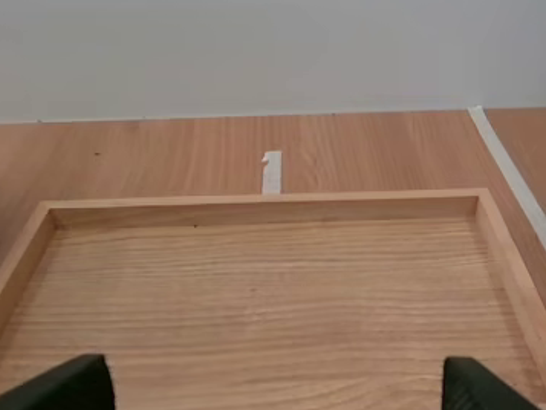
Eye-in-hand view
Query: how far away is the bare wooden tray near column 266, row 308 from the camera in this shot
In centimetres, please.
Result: 29.5
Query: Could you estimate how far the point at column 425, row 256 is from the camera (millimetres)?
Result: 317
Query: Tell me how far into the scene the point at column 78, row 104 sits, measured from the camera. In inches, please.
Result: 19.2
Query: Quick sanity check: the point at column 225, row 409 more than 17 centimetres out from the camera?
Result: Yes.
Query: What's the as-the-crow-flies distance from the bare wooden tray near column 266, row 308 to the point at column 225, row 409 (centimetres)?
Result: 6.0
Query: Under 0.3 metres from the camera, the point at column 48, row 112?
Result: No.
